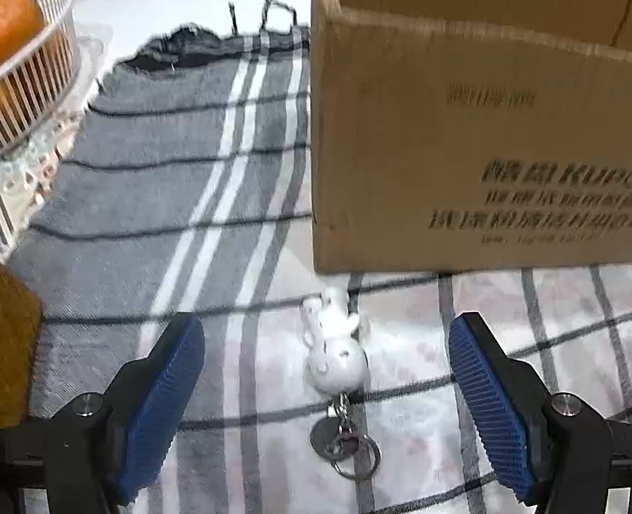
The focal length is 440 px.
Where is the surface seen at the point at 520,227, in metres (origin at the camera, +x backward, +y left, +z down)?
(-0.194, -0.099, -0.012)

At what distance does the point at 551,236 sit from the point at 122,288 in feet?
0.766

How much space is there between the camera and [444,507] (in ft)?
0.559

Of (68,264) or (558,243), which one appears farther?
(68,264)

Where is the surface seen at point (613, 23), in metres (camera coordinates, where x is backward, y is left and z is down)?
(-0.222, -0.214, -0.160)

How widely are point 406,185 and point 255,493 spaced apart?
0.492 feet

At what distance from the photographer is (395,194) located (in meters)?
0.172

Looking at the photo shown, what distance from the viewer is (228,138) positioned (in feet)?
0.954

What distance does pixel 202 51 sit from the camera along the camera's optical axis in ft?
1.135

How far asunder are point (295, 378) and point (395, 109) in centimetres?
13.3

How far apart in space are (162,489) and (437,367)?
5.75 inches

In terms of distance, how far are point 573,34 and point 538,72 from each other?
0.187m

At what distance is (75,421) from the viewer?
72 millimetres

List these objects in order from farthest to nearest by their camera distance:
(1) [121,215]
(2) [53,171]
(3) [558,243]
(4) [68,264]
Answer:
(2) [53,171] → (1) [121,215] → (4) [68,264] → (3) [558,243]

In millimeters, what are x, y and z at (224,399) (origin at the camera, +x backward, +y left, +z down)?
(-199, 44, 69)

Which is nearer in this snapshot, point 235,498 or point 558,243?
point 235,498

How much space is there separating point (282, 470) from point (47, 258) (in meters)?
0.186

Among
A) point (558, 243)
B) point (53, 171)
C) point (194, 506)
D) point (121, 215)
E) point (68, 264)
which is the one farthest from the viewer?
point (53, 171)

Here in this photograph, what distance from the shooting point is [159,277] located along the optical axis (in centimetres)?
23.3

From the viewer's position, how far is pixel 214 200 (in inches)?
10.28

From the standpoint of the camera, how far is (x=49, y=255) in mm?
236

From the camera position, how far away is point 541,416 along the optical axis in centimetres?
7.5

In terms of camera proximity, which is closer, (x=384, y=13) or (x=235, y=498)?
(x=235, y=498)
